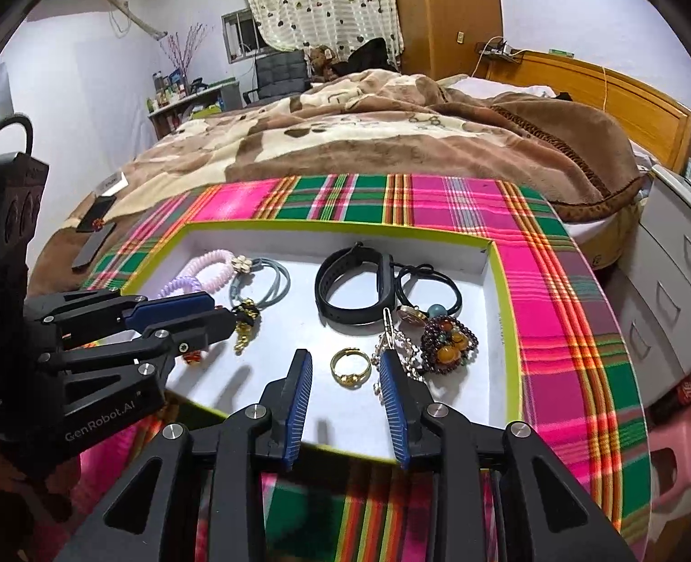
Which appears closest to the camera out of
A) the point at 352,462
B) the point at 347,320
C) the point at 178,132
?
the point at 352,462

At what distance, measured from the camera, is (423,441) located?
6.9 cm

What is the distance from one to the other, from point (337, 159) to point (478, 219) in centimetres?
37.5

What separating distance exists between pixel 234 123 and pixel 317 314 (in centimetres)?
114.2

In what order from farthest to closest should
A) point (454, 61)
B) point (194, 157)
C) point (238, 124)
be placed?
point (454, 61) > point (238, 124) > point (194, 157)

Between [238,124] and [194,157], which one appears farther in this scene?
[238,124]

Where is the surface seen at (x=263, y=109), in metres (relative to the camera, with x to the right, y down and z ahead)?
(-0.367, -0.782, 1.056)

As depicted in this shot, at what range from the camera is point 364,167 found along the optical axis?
20.10 inches

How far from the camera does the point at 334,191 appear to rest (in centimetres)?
31.4

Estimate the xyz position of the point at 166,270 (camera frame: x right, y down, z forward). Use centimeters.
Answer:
(-17.0, -1.1, 22.6)

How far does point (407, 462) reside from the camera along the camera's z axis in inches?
2.53

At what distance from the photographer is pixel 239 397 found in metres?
0.15

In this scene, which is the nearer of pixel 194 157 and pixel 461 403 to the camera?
pixel 461 403

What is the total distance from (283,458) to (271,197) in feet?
1.02

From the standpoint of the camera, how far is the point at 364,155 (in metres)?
0.55

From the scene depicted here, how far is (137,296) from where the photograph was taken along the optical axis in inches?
5.33

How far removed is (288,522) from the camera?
96 mm

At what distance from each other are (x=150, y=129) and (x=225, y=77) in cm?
81.6

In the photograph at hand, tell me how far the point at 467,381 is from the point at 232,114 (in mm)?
1683

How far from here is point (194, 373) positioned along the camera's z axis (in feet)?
0.53

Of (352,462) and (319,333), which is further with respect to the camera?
(319,333)

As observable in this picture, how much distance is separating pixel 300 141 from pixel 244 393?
643 millimetres

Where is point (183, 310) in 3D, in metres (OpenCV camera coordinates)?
(-0.096, 0.017, 0.146)
